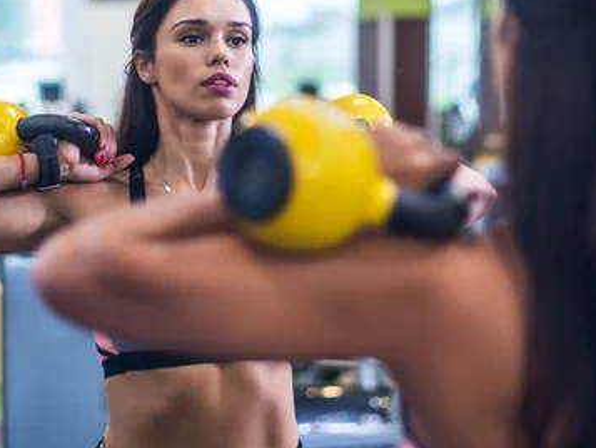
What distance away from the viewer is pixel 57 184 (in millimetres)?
1985

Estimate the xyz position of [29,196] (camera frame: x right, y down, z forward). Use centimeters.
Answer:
(-45, -5, 201)

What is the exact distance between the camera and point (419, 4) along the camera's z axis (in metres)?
9.98

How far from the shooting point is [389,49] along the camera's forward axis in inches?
395

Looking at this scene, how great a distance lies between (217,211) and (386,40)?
918cm

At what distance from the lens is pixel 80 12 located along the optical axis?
1107cm

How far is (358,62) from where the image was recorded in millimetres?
10548

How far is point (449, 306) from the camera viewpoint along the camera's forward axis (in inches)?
40.8

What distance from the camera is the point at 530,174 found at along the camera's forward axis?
1055 mm

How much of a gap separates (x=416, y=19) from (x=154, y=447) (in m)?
8.46

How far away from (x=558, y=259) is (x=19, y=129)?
3.78ft

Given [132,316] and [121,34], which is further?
[121,34]

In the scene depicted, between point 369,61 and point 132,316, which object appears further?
point 369,61

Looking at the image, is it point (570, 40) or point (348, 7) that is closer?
point (570, 40)

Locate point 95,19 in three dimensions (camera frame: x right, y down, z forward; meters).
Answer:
(-1.85, -1.87, 11.02)

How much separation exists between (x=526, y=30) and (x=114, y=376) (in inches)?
43.9

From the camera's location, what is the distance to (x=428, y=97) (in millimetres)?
10087

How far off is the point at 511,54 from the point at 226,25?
1083mm

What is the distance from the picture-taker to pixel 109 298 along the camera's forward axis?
1007 millimetres

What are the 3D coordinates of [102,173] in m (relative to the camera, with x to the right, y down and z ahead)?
(-0.33, -0.09, 2.06)

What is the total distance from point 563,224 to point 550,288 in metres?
0.06

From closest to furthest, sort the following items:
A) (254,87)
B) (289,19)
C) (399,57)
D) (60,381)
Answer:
(254,87) → (60,381) → (399,57) → (289,19)

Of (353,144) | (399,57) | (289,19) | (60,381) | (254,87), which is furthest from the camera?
(289,19)
